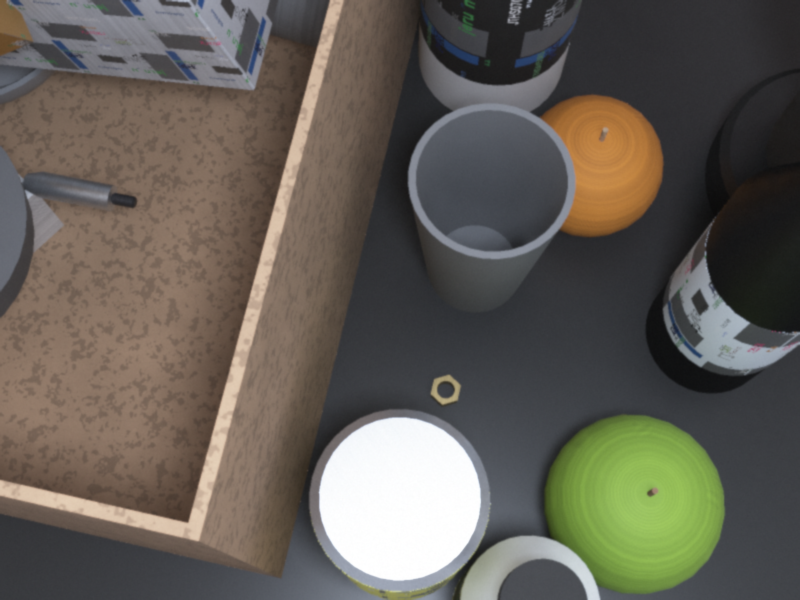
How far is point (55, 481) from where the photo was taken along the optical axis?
0.533m

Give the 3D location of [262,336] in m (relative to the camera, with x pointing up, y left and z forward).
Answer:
(-0.011, 0.041, 0.343)

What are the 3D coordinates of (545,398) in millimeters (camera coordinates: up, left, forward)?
(-47, -70, 547)

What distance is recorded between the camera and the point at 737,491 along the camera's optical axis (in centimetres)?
53.4

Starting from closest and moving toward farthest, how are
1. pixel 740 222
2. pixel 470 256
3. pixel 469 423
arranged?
1. pixel 740 222
2. pixel 470 256
3. pixel 469 423

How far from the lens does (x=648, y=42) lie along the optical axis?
0.600m

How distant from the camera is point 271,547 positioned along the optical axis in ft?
1.531

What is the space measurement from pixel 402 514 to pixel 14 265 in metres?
0.204

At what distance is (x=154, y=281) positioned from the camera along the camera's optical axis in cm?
56.1

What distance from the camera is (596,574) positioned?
0.478 m

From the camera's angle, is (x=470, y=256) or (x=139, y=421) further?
(x=139, y=421)

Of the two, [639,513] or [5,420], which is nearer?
[639,513]

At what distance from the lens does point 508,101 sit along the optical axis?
567mm

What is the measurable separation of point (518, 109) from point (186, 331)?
0.199 m

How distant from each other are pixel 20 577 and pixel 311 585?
134 mm

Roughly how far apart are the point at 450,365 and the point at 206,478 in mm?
248

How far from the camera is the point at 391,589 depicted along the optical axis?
0.407 meters
